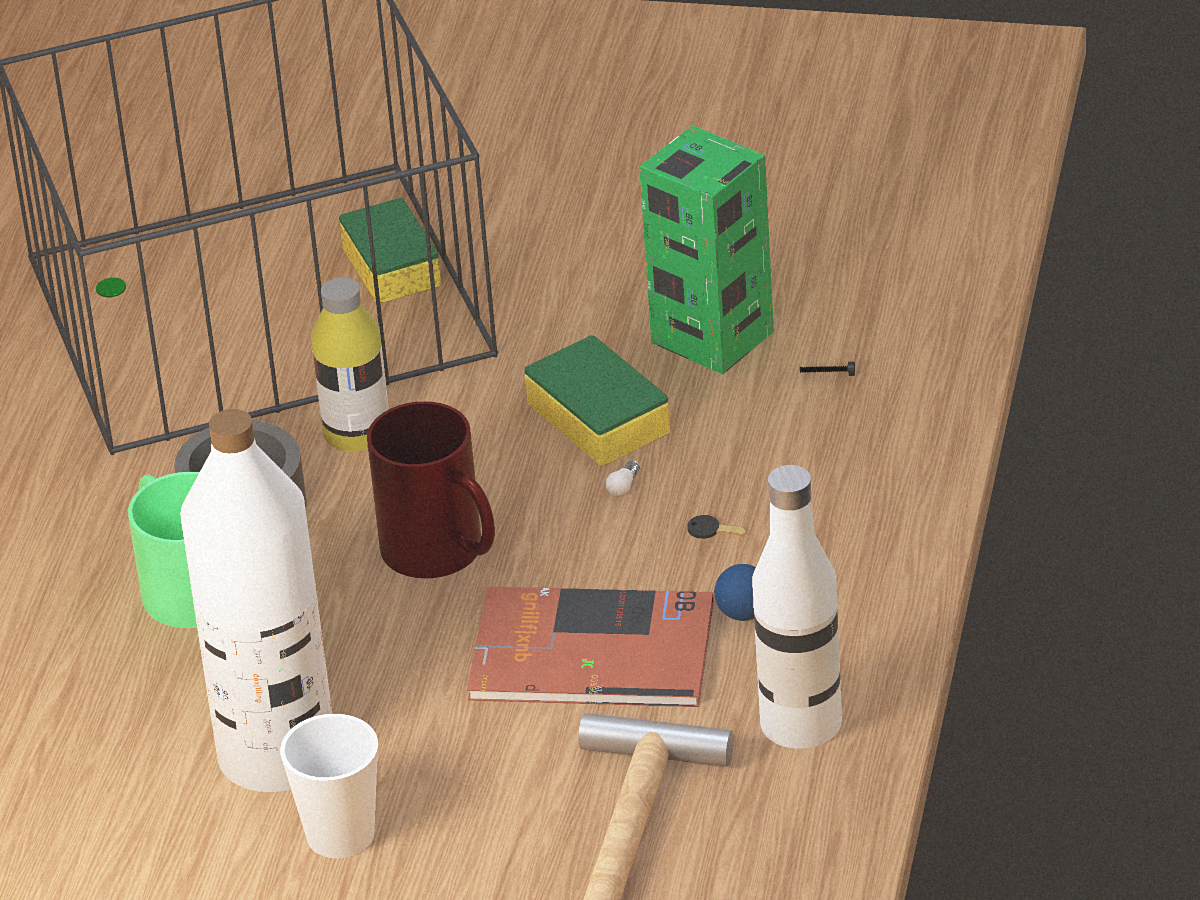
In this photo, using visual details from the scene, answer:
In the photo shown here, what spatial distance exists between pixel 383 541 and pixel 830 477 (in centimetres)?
35.4

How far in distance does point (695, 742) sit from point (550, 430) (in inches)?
16.27

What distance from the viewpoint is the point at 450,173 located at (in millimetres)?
3904

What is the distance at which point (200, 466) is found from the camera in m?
3.78

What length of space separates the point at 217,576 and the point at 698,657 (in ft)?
1.31

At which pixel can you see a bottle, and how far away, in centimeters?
[253, 604], 341.4 centimeters

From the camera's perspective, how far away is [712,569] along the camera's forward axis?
3690 millimetres

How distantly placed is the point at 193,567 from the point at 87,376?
54.2 centimetres

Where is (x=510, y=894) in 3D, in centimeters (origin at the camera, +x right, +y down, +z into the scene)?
(-6.3, 31.5, 343.0)

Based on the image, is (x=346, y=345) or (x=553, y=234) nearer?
(x=346, y=345)

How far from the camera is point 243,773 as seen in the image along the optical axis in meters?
3.52

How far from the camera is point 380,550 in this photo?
3724 mm

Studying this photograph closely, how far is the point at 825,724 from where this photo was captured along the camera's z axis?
3.52m

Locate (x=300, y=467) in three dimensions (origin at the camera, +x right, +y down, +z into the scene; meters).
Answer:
(-0.232, 0.014, 3.750)

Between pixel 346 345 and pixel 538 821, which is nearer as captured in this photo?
pixel 538 821

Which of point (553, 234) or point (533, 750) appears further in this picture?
point (553, 234)

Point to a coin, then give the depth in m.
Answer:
(110, 287), 4.013 m

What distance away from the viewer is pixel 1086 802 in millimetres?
4583

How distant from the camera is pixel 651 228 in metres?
3.83
